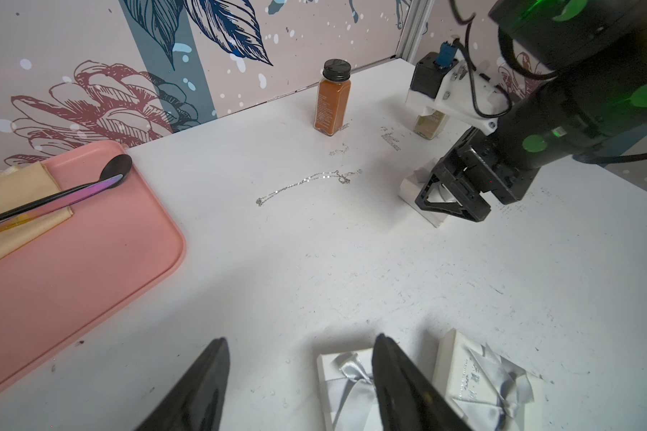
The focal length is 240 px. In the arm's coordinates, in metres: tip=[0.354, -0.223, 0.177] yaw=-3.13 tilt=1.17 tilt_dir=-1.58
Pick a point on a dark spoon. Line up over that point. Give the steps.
Dark spoon: at (68, 194)
Spot straight below the gripper: (289, 392)
Error right in the picture ≈ -0.300 m
Error up in the picture ≈ 0.199 m
Picture right, in the arm's axes = (cos(yaw), sin(yaw)) = (cos(-3.13), sin(-3.13)) = (-1.000, -0.012)
Picture up, in the arm's axes = (-sin(yaw), cos(yaw)) = (0.012, -1.000)
Move = error right × picture right + error up × picture up = -0.300 × (-1.000, -0.012) + 0.199 × (0.012, -1.000) = (0.302, -0.195) m
New position = tip + move = (0.354, -0.223) + (0.302, -0.195) = (0.656, -0.418) m
Length of the move = √(0.302² + (-0.195)²) = 0.359 m
Lined up before moving (within 0.02 m)? 0.359 ≥ 0.02, so no
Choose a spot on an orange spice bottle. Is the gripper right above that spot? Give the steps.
Orange spice bottle: at (331, 100)
Spot straight below the gripper: (289, 392)
Error right in the picture ≈ 0.057 m
Error up in the picture ≈ 0.358 m
Picture right, in the arm's axes = (cos(yaw), sin(yaw)) = (cos(-3.13), sin(-3.13)) = (-1.000, -0.012)
Picture up, in the arm's axes = (-sin(yaw), cos(yaw)) = (0.012, -1.000)
Move = error right × picture right + error up × picture up = 0.057 × (-1.000, -0.012) + 0.358 × (0.012, -1.000) = (-0.053, -0.359) m
New position = tip + move = (0.354, -0.223) + (-0.053, -0.359) = (0.301, -0.582) m
Length of the move = √((-0.053)² + (-0.359)²) = 0.363 m
Lined up (within 0.02 m)? 0.363 ≥ 0.02, so no
